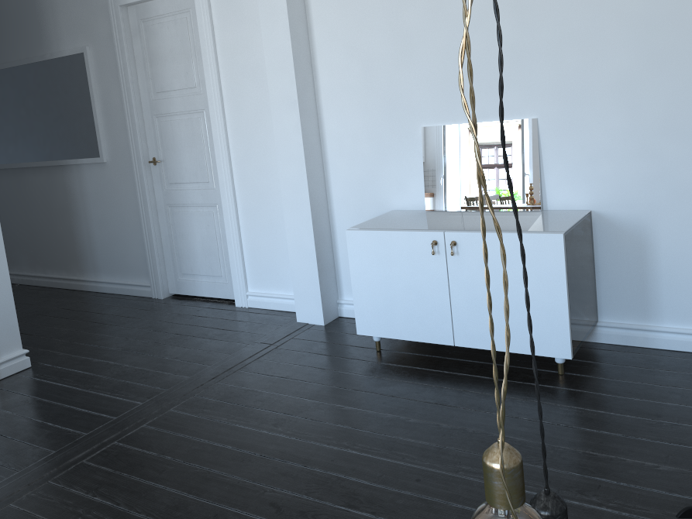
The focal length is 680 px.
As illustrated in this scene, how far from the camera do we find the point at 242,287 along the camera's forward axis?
16.8ft

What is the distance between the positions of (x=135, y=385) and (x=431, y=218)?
13.1ft

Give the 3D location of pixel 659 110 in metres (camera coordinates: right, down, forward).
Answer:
(1.54, -0.73, 3.32)

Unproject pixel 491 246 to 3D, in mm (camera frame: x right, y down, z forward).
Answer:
(717, -66, 3379)

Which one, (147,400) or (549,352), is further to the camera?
(147,400)

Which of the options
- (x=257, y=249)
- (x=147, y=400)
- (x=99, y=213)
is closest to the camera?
(x=147, y=400)

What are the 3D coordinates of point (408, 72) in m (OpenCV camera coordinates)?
(0.37, -1.11, 3.97)

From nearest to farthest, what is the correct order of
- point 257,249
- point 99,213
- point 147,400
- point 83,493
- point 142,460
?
point 83,493, point 142,460, point 147,400, point 257,249, point 99,213

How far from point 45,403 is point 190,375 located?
778 mm

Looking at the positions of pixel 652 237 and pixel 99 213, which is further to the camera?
pixel 99 213

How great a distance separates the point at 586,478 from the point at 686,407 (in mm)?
729

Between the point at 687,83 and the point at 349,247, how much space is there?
74.7 inches

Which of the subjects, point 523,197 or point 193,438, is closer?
point 193,438

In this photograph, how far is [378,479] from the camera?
8.96 ft

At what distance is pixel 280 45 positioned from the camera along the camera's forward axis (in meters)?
4.17

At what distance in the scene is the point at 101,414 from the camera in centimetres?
359

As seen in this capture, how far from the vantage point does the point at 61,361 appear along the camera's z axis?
443 centimetres

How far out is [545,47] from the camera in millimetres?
3517

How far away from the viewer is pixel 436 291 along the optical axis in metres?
3.61

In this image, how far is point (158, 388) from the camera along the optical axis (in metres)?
3.84

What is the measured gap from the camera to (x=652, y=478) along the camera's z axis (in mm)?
2550

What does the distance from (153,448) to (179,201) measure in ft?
8.46

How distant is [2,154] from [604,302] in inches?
216
